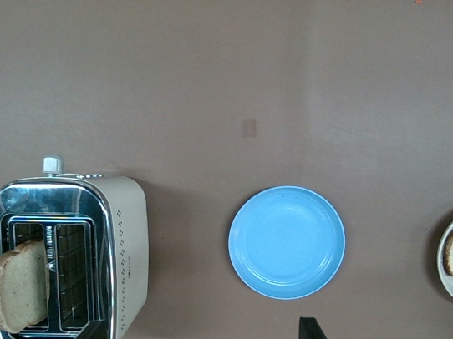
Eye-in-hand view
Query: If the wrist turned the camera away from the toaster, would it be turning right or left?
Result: Right
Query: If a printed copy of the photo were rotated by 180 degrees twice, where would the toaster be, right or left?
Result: Left
